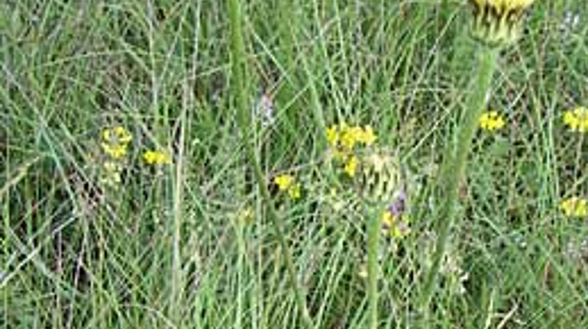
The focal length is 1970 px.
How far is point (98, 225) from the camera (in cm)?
121.8
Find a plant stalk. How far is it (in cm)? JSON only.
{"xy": [434, 268], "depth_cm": 82.5}
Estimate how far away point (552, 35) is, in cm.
139.1
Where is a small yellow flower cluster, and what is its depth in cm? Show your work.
Pixel: (114, 153)
Edges: (110, 187), (116, 125)
Apparent size = sqrt((116 - 110)^2 + (187 - 125)^2) = 62 px
Real size: about 3.9 cm
Distance from the camera = focal length * real size / apparent size = 1970 * 3.9 / 62 = 123.9 cm
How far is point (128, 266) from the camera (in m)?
1.220
